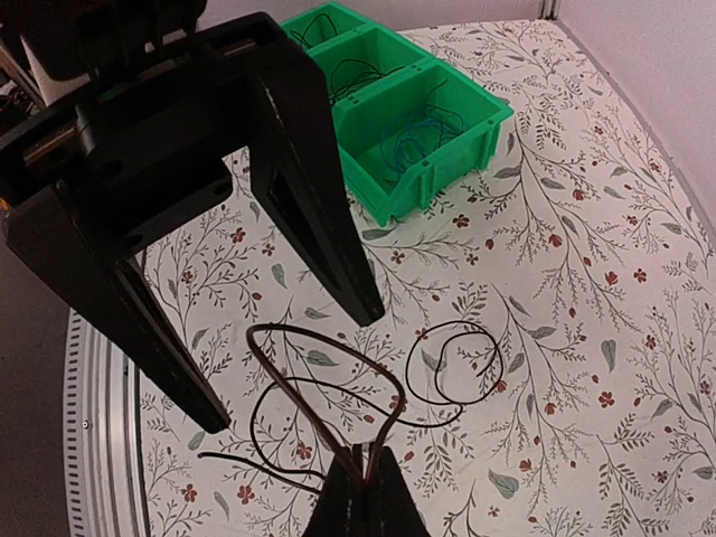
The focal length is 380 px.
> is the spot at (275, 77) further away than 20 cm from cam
no
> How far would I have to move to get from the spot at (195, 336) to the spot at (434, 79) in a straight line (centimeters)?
40.0 cm
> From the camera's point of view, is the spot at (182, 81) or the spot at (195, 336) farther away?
the spot at (195, 336)
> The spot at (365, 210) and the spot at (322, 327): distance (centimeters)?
13.7 cm
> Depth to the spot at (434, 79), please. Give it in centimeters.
41.3 cm
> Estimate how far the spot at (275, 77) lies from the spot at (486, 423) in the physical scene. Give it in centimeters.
31.5 cm
